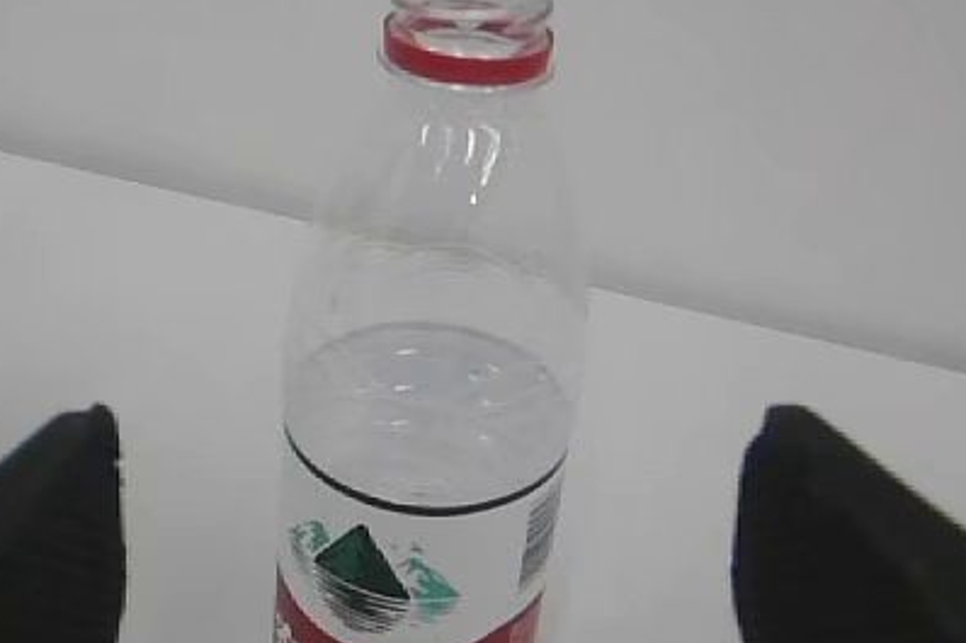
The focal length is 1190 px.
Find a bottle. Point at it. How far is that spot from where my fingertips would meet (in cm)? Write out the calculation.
Where the fingertips would meet: pixel (424, 450), depth ≈ 12.1 cm
Bottle: pixel (433, 467), depth ≈ 22.9 cm
Ahead = object depth - fingertip depth = 22.9 - 12.1 = 10.8 cm
Right of the fingertips ≈ 0.1 cm
Down from the fingertips ≈ 2.6 cm
Distance = √(ahead² + right² + down²) = √(10.8² + 0.1² + 2.6²) = 11.1 cm
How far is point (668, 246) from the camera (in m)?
0.536
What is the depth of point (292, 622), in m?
0.260
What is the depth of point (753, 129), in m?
0.501
